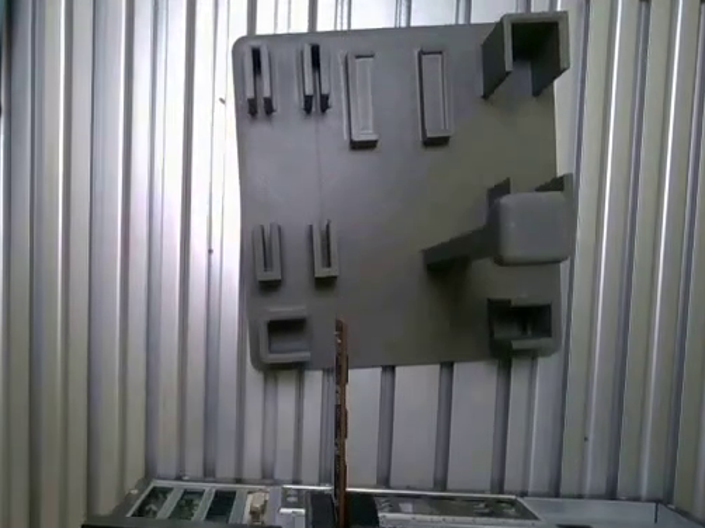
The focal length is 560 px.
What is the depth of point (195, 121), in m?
0.362
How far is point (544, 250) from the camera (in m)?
0.225
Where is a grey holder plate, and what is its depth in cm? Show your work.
Pixel: (384, 139)
Edge pixels: (399, 30), (413, 364)
Span in pixels = sqrt((413 - 399)^2 + (364 - 30)^2) = 334 px
Physical span: about 21.4 cm
Distance = focal length * physical span / span in pixels = 560 * 21.4 / 334 = 35.9 cm
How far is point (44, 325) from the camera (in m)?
0.368
